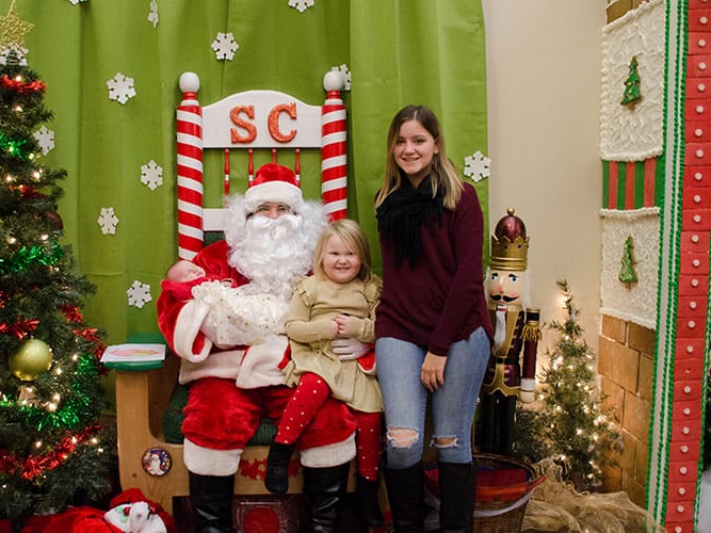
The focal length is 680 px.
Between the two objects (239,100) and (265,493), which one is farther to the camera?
(239,100)

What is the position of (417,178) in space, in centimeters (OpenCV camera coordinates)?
(23, -33, 252)

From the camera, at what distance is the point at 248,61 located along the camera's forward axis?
3.28 metres

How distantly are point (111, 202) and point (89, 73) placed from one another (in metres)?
0.64

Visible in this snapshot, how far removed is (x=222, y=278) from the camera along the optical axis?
3000 millimetres

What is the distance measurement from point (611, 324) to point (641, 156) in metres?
0.84

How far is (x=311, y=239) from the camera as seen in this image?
3.04 meters

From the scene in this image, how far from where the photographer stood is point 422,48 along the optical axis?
3.10 metres

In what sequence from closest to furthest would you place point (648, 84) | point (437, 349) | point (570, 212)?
point (437, 349), point (648, 84), point (570, 212)

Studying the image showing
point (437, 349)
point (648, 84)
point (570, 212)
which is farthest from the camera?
point (570, 212)

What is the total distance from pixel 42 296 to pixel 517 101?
7.69 feet

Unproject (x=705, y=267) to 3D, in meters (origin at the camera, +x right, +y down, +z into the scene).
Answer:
(1.33, 0.00, 2.55)

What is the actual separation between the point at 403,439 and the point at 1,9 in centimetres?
270

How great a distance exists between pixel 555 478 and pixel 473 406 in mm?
869

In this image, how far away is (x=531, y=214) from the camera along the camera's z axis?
341 centimetres

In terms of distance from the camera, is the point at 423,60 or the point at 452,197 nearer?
the point at 452,197

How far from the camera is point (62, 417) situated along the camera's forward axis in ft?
8.17

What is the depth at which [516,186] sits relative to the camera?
3404mm

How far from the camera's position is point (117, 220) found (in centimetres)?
331

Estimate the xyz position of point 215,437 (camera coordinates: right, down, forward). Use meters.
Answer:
(-0.50, 0.62, 2.44)

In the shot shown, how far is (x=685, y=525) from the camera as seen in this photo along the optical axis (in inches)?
106

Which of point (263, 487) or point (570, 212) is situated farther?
point (570, 212)

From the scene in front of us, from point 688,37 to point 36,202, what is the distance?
2476 mm
